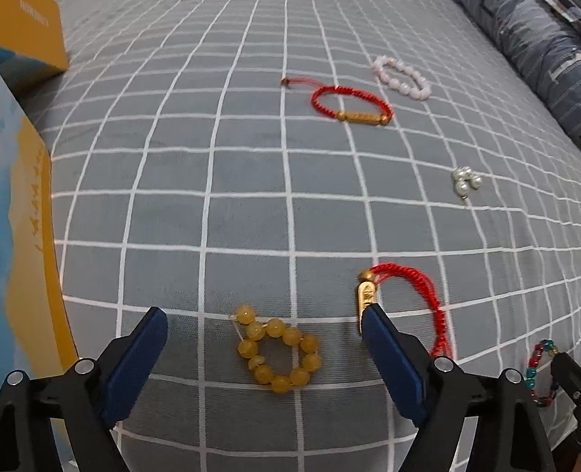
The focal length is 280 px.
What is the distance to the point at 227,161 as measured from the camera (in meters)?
0.18

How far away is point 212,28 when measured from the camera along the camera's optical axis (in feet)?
0.91

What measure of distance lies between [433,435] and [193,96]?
25.5 cm

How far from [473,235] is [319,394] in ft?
0.52

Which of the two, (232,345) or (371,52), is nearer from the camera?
(232,345)

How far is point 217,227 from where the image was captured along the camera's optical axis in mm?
156

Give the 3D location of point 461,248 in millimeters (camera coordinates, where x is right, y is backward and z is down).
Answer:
(124, -172, 9)

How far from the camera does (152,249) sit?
14.5 centimetres

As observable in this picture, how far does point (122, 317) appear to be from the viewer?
129 millimetres

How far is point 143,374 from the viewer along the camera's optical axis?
0.08 meters

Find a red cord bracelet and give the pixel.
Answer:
(430, 290)

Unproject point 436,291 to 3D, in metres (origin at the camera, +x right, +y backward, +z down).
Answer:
(0.094, -0.156, 0.034)

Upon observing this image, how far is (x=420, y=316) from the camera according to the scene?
148 millimetres

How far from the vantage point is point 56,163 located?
0.519 feet

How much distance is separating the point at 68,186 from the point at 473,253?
30.3 centimetres

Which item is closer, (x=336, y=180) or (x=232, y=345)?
(x=232, y=345)

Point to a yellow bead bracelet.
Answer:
(291, 336)

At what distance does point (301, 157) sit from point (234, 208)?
0.193 ft

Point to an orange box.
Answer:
(24, 26)

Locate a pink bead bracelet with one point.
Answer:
(405, 88)

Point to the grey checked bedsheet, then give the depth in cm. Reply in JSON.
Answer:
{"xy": [221, 169], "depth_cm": 17.2}

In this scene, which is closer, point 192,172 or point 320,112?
point 192,172
